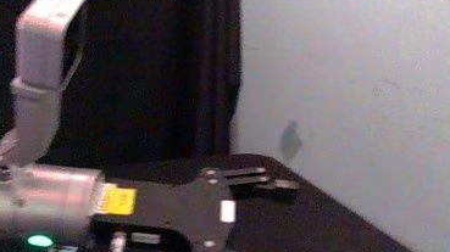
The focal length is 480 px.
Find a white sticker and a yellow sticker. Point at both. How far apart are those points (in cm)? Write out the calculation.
White sticker: at (228, 205), depth ≈ 34.4 cm
Yellow sticker: at (117, 201), depth ≈ 33.9 cm
Difference across the image ≈ 7.8 cm
Depth difference = 34.4 - 33.9 = 0.5 cm
Straight-line distance = sqrt(difference across the image^2 + depth difference^2) = sqrt(7.8^2 + 0.5^2) = 7.8 cm
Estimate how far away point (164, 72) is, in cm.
97.2
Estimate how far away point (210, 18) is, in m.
0.93
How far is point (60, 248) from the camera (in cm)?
36.4
